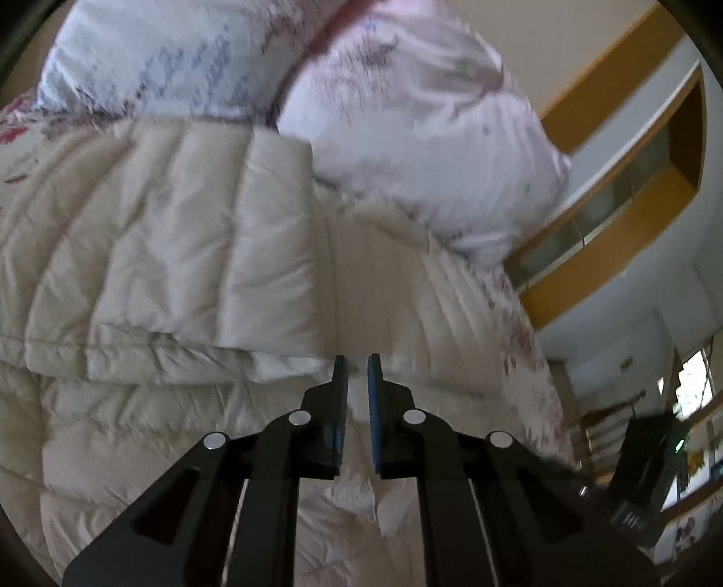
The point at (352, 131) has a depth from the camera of 29.1 centimeters.
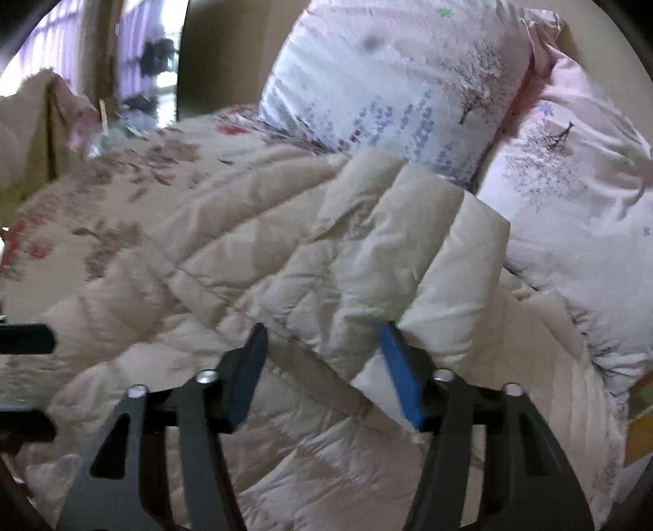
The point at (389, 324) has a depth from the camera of 11.0 centimeters.
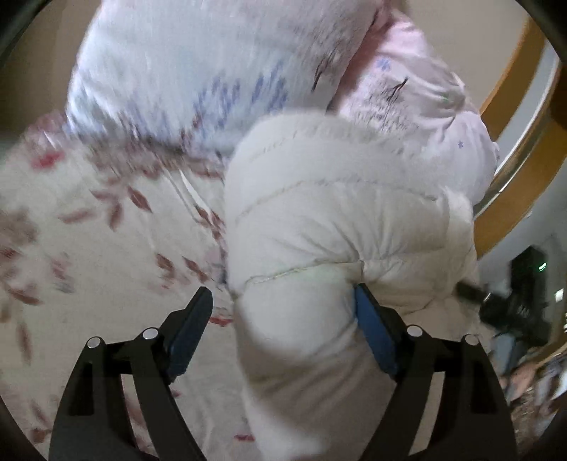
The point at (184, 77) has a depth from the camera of 18.6 centimeters.
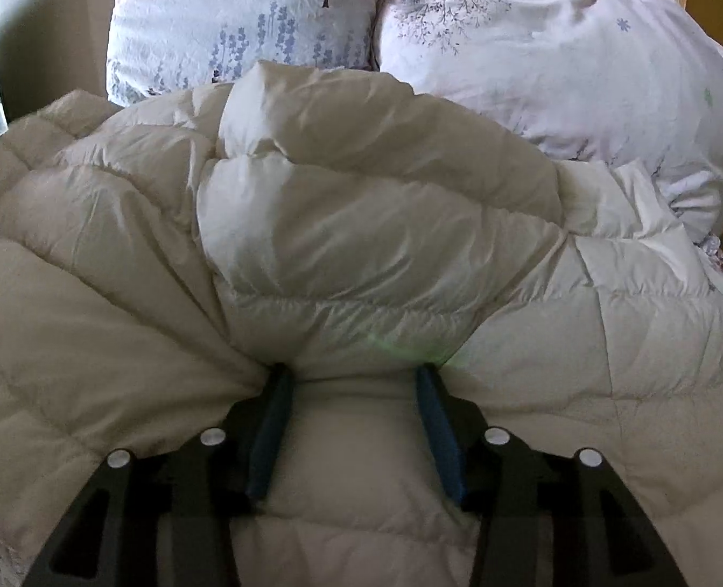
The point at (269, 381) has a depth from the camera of 10.1 centimeters.
